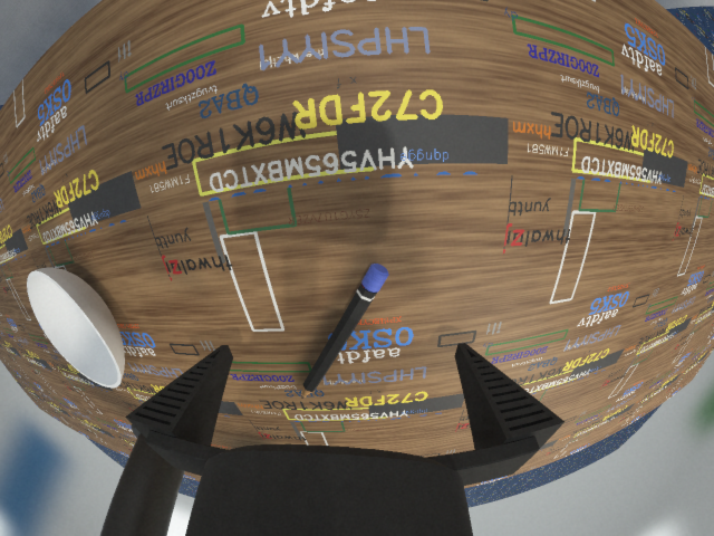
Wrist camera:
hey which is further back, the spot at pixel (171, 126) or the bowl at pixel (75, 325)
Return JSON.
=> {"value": "bowl at pixel (75, 325)"}
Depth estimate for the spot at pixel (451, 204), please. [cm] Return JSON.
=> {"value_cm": 11.1}
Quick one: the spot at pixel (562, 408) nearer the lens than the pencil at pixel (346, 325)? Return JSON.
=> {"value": false}
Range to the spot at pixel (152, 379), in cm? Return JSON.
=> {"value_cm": 17.8}
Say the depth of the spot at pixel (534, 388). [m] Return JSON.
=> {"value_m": 0.181}
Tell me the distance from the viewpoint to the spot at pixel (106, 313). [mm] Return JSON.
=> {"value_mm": 125}
